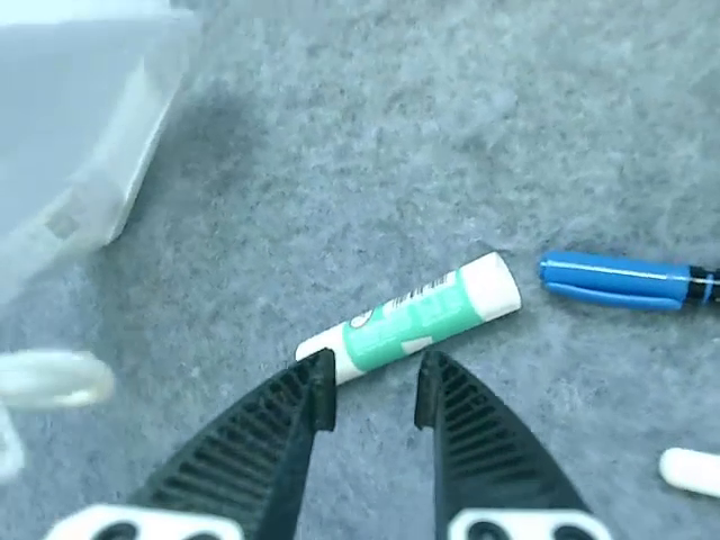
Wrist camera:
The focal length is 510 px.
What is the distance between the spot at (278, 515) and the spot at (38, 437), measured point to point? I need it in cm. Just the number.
24.4
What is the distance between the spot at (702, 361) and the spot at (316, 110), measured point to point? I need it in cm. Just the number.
15.5
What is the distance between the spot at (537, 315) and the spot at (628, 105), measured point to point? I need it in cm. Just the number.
7.0
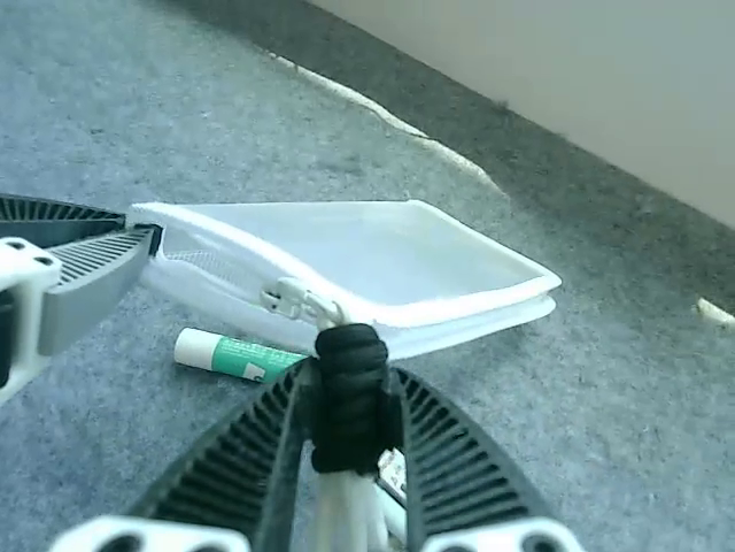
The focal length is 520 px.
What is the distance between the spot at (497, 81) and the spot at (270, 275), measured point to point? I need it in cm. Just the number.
37.4
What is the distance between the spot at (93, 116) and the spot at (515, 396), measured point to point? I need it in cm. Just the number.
37.1
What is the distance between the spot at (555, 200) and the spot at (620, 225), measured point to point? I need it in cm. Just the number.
5.2
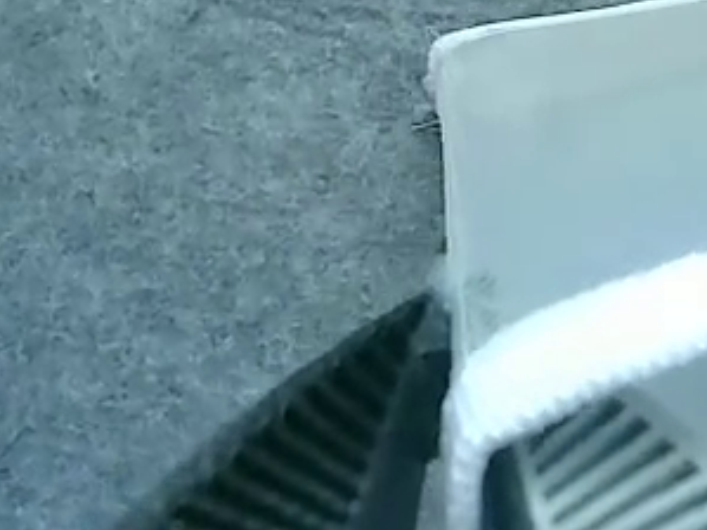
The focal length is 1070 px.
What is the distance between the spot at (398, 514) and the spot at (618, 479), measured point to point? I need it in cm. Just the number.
2.4
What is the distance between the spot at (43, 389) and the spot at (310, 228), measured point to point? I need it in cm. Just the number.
8.2
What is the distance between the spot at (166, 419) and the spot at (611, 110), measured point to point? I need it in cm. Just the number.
14.3
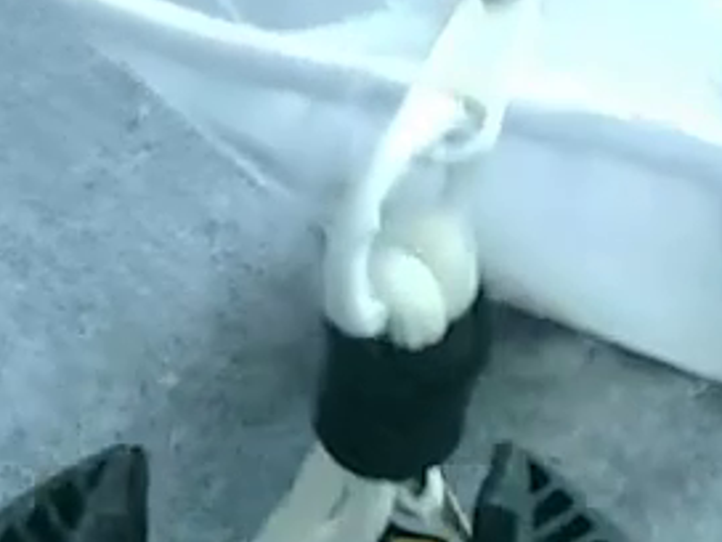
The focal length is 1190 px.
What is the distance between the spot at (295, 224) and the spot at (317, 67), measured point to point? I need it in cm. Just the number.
20.5
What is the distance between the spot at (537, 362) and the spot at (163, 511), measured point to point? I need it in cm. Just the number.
9.5
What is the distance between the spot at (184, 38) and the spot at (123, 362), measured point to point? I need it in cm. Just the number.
17.8
